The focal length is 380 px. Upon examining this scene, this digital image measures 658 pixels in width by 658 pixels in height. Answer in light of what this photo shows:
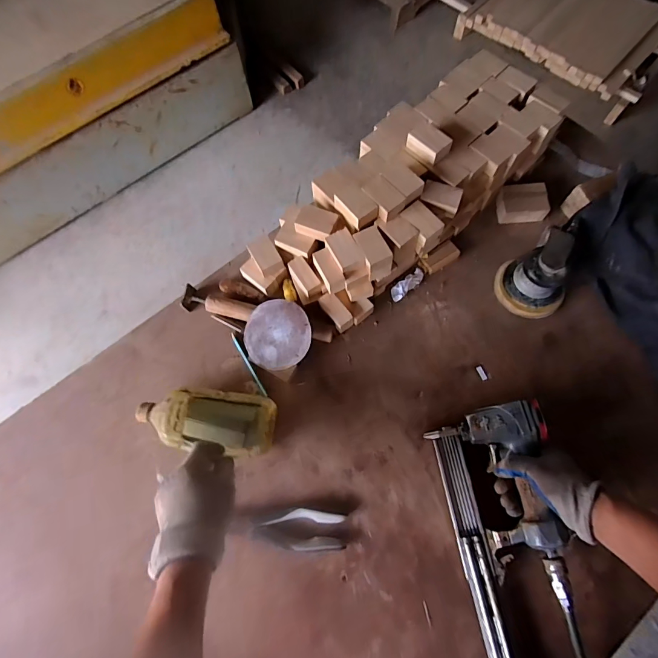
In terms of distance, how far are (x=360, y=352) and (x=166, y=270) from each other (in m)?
1.227

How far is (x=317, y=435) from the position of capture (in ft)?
2.035

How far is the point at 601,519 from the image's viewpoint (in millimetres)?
456

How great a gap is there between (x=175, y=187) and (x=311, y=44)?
0.982 metres

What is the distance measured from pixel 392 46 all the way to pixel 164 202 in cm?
135.4

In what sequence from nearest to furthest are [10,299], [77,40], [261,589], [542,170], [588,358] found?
1. [261,589]
2. [588,358]
3. [542,170]
4. [77,40]
5. [10,299]

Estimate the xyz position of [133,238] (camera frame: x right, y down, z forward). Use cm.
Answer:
(-84.3, -39.1, 165.4)

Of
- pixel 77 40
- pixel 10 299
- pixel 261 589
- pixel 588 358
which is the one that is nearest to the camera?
pixel 261 589

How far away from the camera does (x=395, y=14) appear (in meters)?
1.863

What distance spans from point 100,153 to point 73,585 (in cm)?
152.4

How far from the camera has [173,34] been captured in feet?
4.457

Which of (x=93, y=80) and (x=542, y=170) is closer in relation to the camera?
(x=542, y=170)

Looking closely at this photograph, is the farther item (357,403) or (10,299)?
(10,299)

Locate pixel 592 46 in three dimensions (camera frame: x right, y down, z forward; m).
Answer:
(1.088, -1.165, 1.581)

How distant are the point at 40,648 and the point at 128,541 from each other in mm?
168

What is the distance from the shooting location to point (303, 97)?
5.936 feet

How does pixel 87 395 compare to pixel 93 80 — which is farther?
pixel 93 80

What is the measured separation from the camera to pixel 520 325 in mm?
659

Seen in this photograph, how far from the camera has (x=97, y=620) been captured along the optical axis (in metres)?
0.534

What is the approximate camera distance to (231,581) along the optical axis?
0.552 m

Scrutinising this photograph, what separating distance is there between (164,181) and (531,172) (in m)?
1.486

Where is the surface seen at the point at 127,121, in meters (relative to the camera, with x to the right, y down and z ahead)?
(-0.779, -0.800, 1.479)

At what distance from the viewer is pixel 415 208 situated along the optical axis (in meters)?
0.622
